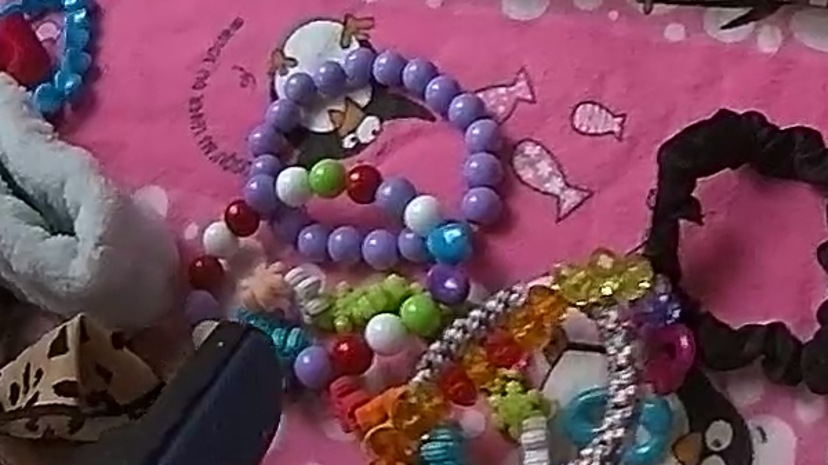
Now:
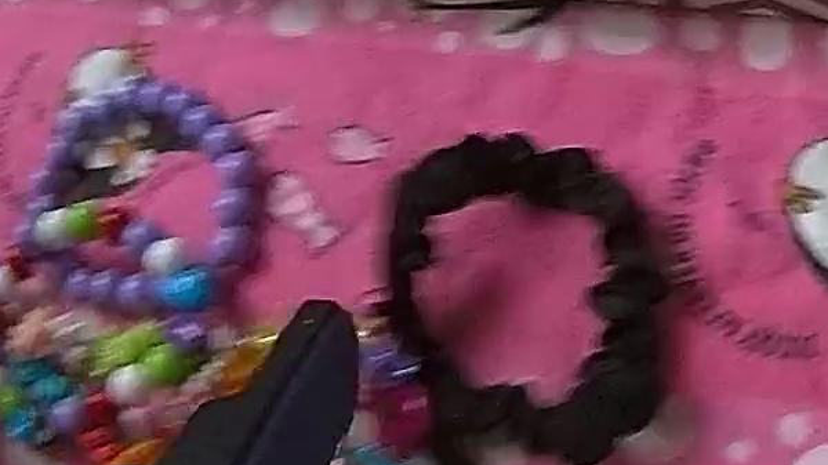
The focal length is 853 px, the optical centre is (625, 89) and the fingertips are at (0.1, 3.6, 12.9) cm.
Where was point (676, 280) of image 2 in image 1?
out of view
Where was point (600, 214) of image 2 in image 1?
out of view
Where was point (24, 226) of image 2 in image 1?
[256, 183]
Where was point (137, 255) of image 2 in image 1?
[394, 211]
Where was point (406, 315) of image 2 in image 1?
[670, 266]
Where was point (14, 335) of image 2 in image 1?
[244, 288]
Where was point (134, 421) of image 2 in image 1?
[386, 369]
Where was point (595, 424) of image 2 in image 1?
out of view
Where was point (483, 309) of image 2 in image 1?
[724, 264]
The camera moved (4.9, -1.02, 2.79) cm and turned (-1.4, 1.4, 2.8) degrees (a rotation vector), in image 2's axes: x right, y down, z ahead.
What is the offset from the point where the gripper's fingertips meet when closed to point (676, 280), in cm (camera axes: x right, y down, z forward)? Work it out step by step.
Match in image 1: out of view, so can't triangulate
Depth by eye ~ 17.0 cm
Right of the camera = (x - centre x) * depth / focal length = (676 - 625) * 17.0 / 853 = 1.0 cm
Down from the camera = (y - centre y) * depth / focal length = (280 - 89) * 17.0 / 853 = 3.8 cm
From the fingertips = (right, down, depth) - fingertips = (1.0, 3.8, 17.0) - (0.1, 3.6, 12.9) = (0.9, 0.2, 4.1) cm
Would closing now pinch that exact spot? no
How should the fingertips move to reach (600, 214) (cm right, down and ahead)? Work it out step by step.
Match in image 1: out of view, so can't triangulate
Depth by eye ~ 17.0 cm
Right of the camera = (x - centre x) * depth / focal length = (600 - 625) * 17.0 / 853 = -0.5 cm
Down from the camera = (y - centre y) * depth / focal length = (214 - 89) * 17.0 / 853 = 2.5 cm
From the fingertips = (right, down, depth) - fingertips = (-0.5, 2.5, 17.0) - (0.1, 3.6, 12.9) = (-0.6, -1.1, 4.1) cm
Would closing now pinch that exact spot? no
